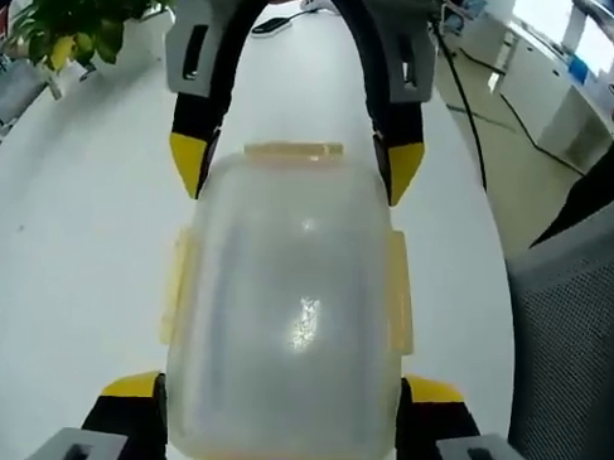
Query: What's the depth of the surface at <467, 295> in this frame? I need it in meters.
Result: 0.192 meters
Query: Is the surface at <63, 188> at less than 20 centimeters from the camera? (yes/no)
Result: no
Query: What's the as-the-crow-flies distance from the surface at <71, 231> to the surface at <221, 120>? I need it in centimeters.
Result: 24.6 centimeters
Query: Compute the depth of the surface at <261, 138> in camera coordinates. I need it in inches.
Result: 10.7 inches
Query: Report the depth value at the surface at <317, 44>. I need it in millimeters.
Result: 406 millimeters
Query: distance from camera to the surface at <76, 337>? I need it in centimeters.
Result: 16.1 centimeters
